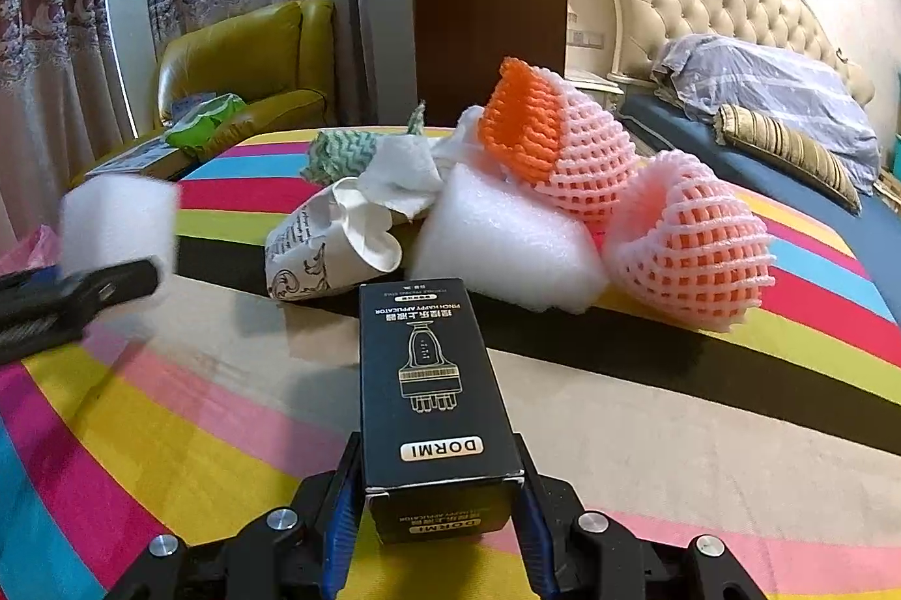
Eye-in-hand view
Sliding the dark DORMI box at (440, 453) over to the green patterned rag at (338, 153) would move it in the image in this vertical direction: up.
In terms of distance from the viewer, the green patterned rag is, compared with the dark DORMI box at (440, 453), farther.
